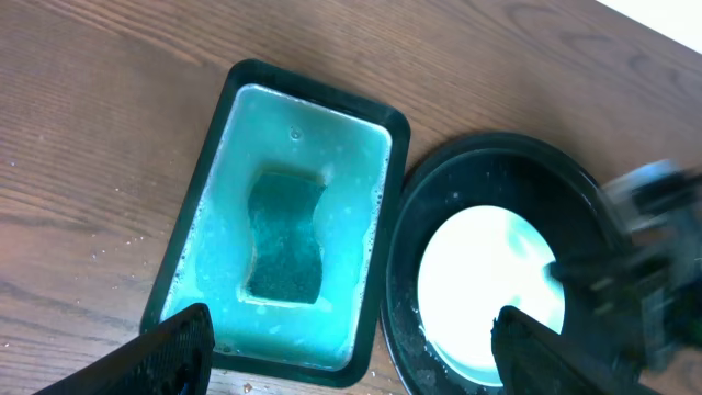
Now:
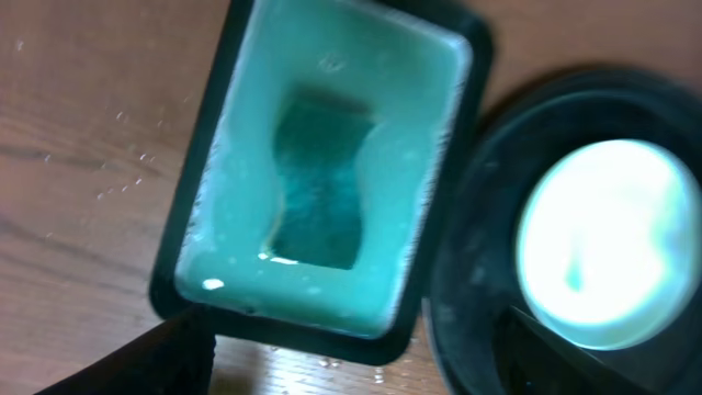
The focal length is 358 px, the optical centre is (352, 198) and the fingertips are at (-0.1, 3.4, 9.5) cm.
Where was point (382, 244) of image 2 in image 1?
[338, 284]
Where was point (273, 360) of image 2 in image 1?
out of view
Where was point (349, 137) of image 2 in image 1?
[307, 197]
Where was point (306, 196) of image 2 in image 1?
[274, 244]
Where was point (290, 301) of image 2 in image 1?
[262, 340]
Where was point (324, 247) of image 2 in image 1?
[290, 284]
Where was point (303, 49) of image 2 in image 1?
[269, 134]
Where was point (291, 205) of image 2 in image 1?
[262, 253]
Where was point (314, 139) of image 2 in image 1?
[279, 199]
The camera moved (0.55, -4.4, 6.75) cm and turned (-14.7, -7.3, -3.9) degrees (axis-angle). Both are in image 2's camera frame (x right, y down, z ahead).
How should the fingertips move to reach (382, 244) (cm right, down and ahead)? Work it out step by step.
Match in image 1: (338, 284)
Lens distortion: small
With the camera's turn undone = (338, 284) rotated by (14.7, 7.3, 3.9) degrees = (381, 191)
Parallax in y = 191 - 244 = -53 px
Pixels from centre = 191 - 198 = -7 px
Depth = (focal length × move down - pixels from centre × move ahead) / parallax = (358 × (-4.4) - (-7) × 6.75) / (-53) = (-1575.2 - (-47.25)) / (-53) = -1527.95 / (-53) = 28.8 cm
Right of the camera = (x - centre x) × depth / focal length = (382 - 352) × 28.8 / 358 = 2.4 cm
Down from the camera = (y - centre y) × depth / focal length = (244 - 198) × 28.8 / 358 = 3.7 cm
Offset = (right, down, depth) - fingertips = (2.4, 3.7, 28.8) - (-0.1, 3.4, 9.5) = (2.5, 0.3, 19.3) cm
Between the fingers? no
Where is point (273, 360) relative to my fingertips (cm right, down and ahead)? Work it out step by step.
Match in image 1: out of view, so can't triangulate
Depth by eye ≈ 28.5 cm
Right of the camera = (x - centre x) × depth / focal length = (273 - 352) × 28.5 / 358 = -6.3 cm
Down from the camera = (y - centre y) × depth / focal length = (360 - 198) × 28.5 / 358 = 12.9 cm
Offset = (right, down, depth) - fingertips = (-6.3, 12.9, 28.5) - (-0.1, 3.4, 9.5) = (-6.2, 9.5, 19.0) cm
Between the fingers? no
